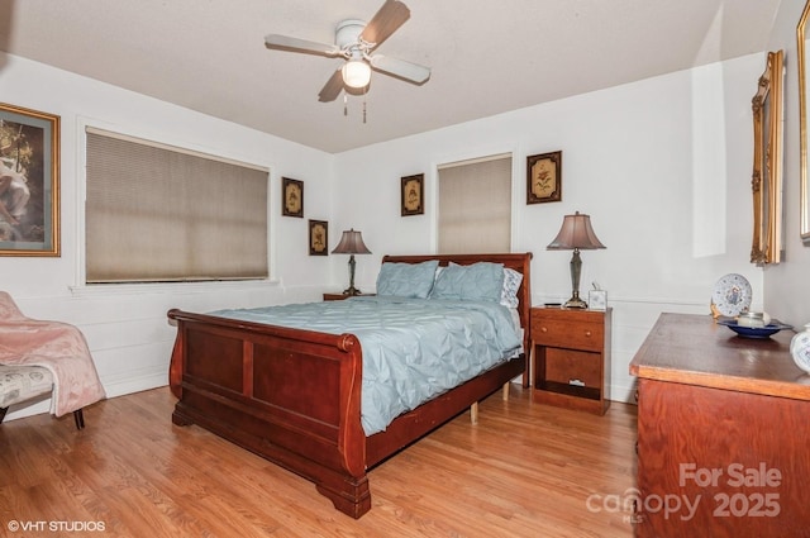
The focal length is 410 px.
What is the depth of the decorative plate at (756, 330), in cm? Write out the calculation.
Edges: (719, 324), (792, 326)
Real size ≈ 28.0 cm
Size in the image = √((792 − 719)² + (326 − 324)²) = 73 px
Depth = focal length × real size / size in the image = 410 × 28.0 / 73 = 157.3 cm
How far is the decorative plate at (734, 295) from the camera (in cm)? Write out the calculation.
Edges: (731, 272), (731, 317)
Real size ≈ 21.4 cm
Size in the image = 317 − 272 = 45 px
Depth = focal length × real size / size in the image = 410 × 21.4 / 45 = 195.0 cm
